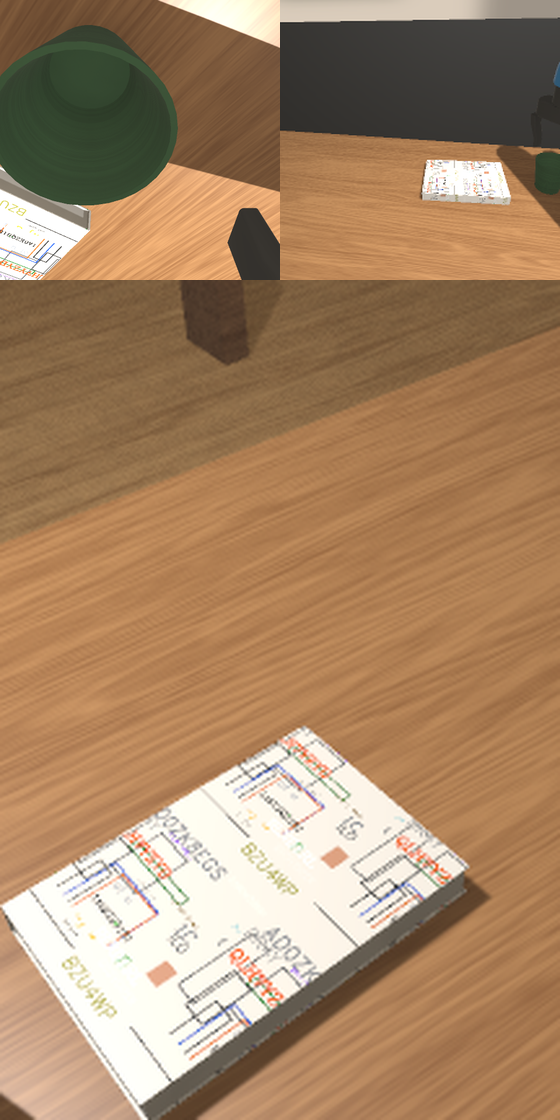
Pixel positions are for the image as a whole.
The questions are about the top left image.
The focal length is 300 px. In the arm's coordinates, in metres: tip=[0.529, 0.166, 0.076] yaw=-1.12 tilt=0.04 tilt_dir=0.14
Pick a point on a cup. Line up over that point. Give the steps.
Cup: pixel (82, 119)
Where the gripper would land: (106, 102)
Gap right in the image ~ -0.018 m
Gap up in the image ~ -0.007 m
Image right, in the arm's axes = (cos(yaw), sin(yaw)) = (cos(-1.12), sin(-1.12)) = (0.436, -0.900)
Image up, in the arm's axes = (-sin(yaw), cos(yaw)) = (0.900, 0.436)
Move = gap right * image right + gap up * image up = -0.018 * (0.436, -0.900) + (-0.007) * (0.900, 0.436) = (-0.014, 0.013) m
Target = tip + move = (0.529, 0.166) + (-0.014, 0.013) = (0.515, 0.179) m
Length of the move = sqrt((-0.014)**2 + 0.013**2) = 0.019 m
Lined up already (within 0.02 m)? 0.019 < 0.02, so yes
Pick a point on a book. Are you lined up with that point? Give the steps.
Book: pixel (0, 202)
Where the gripper would land: (106, 102)
Gap right in the image ~ -0.084 m
Gap up in the image ~ -0.078 m
Image right, in the arm's axes = (cos(yaw), sin(yaw)) = (cos(-1.12), sin(-1.12)) = (0.436, -0.900)
Image up, in the arm's axes = (-sin(yaw), cos(yaw)) = (0.900, 0.436)
Move = gap right * image right + gap up * image up = -0.084 * (0.436, -0.900) + (-0.078) * (0.900, 0.436) = (-0.107, 0.042) m
Target = tip + move = (0.529, 0.166) + (-0.107, 0.042) = (0.422, 0.208) m
Length of the move = sqrt((-0.107)**2 + 0.042**2) = 0.115 m
Lined up (within 0.02 m)? 0.115 >= 0.02, so no
